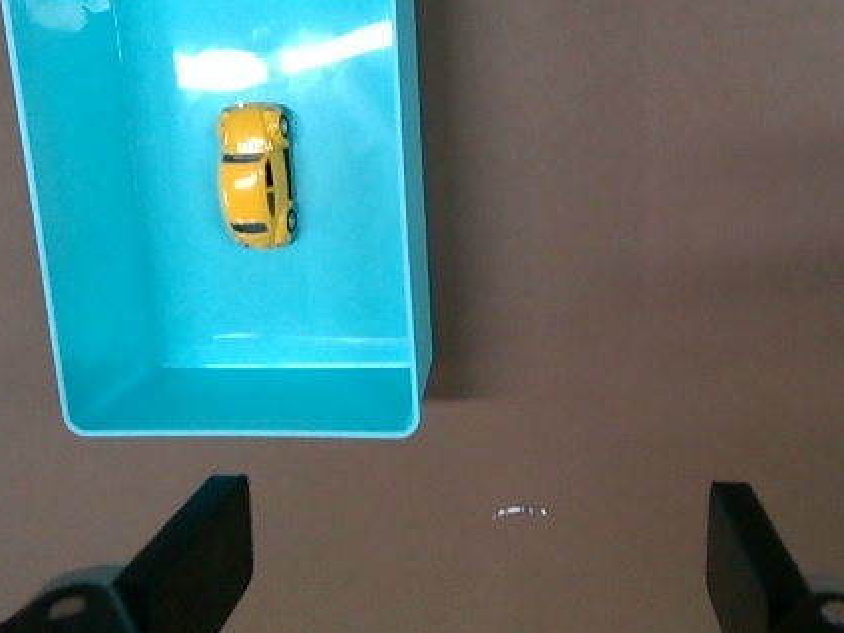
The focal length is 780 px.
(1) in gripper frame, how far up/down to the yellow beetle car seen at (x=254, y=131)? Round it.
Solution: Up: 10 cm
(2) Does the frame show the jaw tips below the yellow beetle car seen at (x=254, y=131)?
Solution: Yes
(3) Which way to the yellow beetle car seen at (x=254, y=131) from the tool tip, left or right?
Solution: Left
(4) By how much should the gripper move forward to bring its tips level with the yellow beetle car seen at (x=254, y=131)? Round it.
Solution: 39 cm
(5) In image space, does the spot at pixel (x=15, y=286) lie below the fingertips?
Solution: No
